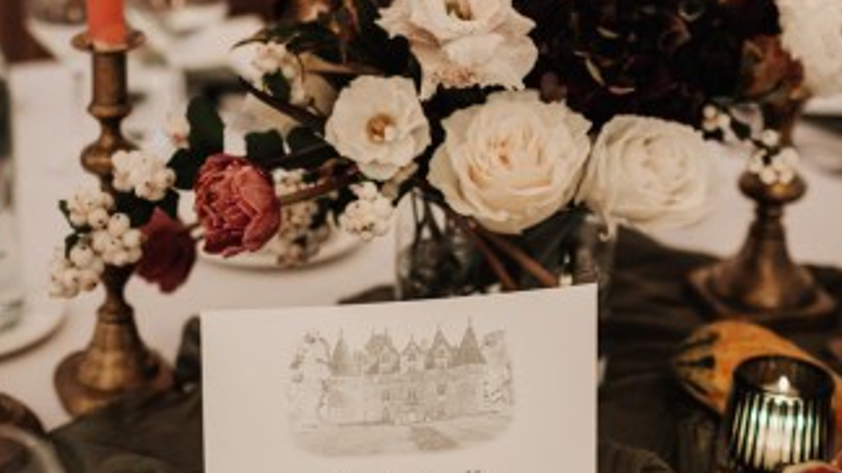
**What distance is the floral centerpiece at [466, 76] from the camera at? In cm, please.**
100.9 centimeters

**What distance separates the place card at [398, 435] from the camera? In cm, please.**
101.2 centimeters

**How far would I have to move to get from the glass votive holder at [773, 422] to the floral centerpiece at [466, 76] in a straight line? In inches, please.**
9.5 inches

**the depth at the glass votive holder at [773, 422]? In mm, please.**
1093 millimeters

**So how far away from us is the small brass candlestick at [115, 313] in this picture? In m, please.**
1.177 meters

